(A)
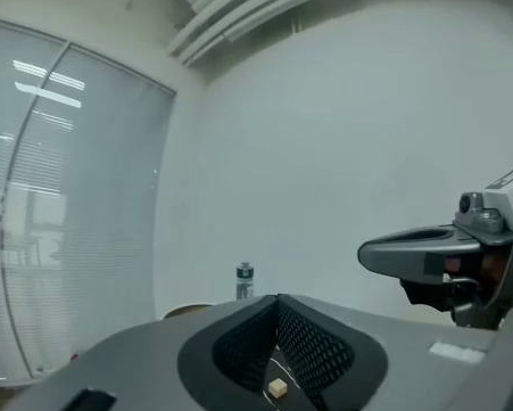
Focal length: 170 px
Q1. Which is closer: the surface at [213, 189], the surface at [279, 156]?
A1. the surface at [279, 156]

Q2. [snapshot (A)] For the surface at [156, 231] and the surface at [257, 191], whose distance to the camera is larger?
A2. the surface at [156, 231]

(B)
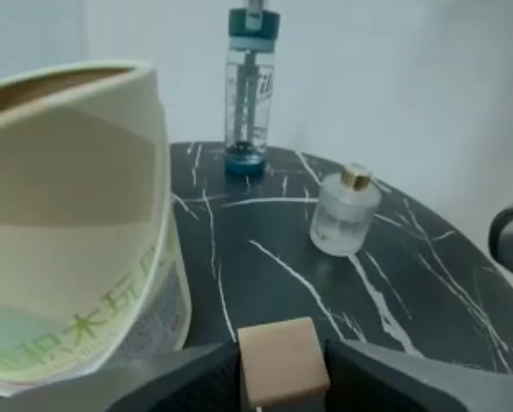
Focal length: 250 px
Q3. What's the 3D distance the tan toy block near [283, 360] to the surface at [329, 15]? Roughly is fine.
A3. 60cm

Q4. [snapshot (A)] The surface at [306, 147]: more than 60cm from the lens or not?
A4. yes

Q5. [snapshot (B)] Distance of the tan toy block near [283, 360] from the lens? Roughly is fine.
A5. 10cm

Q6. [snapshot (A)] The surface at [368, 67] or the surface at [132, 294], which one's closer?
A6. the surface at [368, 67]

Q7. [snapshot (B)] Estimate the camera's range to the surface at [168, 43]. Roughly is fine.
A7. 69cm

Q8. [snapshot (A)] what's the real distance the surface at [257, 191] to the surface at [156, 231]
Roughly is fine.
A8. 89cm

